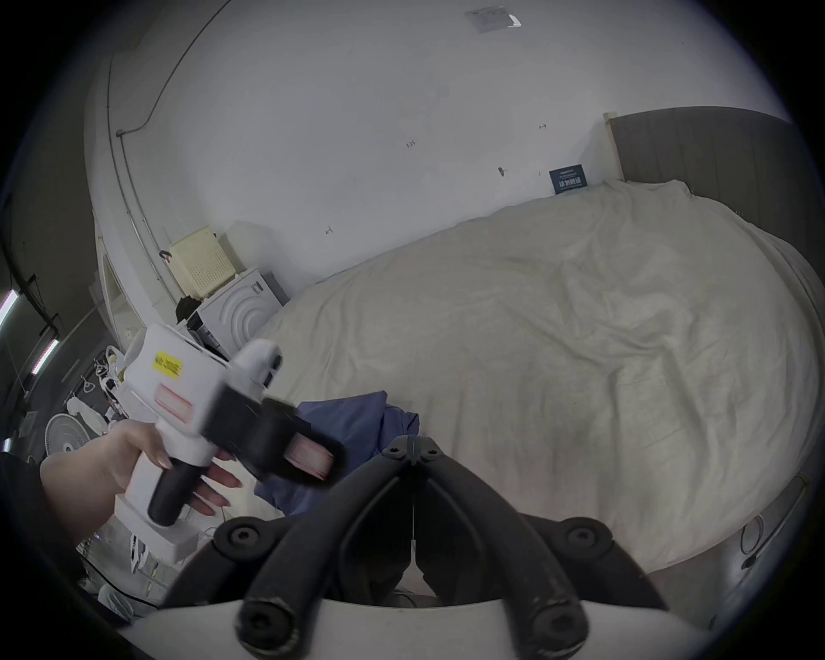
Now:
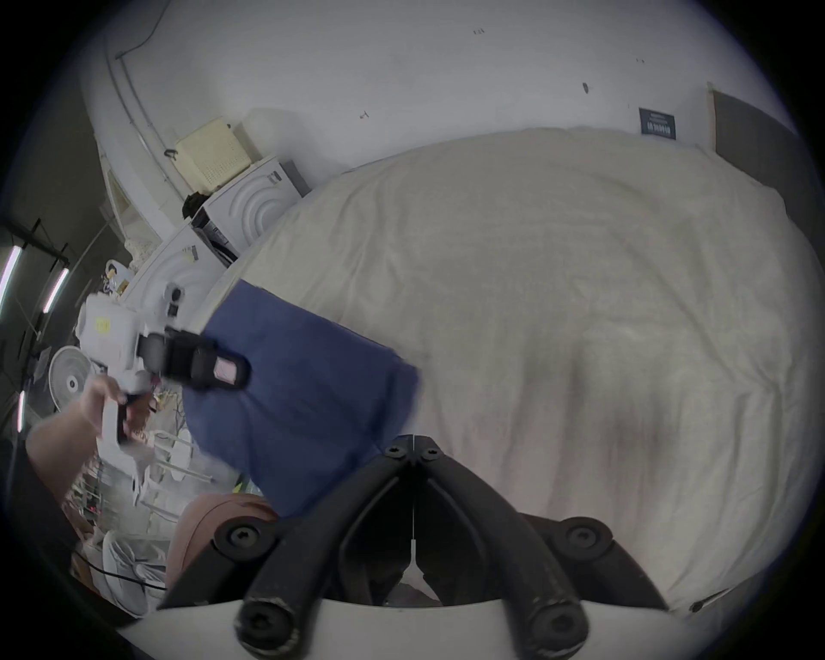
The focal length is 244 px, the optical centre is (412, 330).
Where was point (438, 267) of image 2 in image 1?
[380, 354]
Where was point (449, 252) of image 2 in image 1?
[388, 343]
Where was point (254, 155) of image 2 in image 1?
[238, 266]
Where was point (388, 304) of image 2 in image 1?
[349, 383]
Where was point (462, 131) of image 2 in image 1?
[409, 236]
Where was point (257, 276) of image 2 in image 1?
hidden
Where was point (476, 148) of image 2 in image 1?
[416, 252]
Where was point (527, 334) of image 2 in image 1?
[431, 384]
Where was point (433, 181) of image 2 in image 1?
[382, 289]
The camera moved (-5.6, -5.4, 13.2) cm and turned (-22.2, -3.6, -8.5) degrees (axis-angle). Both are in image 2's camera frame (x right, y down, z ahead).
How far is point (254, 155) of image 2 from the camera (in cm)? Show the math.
Match in image 1: (238, 266)
Lens distortion: too large to triangulate
Depth ~ 120.3 cm
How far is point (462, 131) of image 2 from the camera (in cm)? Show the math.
Match in image 1: (409, 236)
Lens distortion: too large to triangulate
Depth ~ 80.3 cm
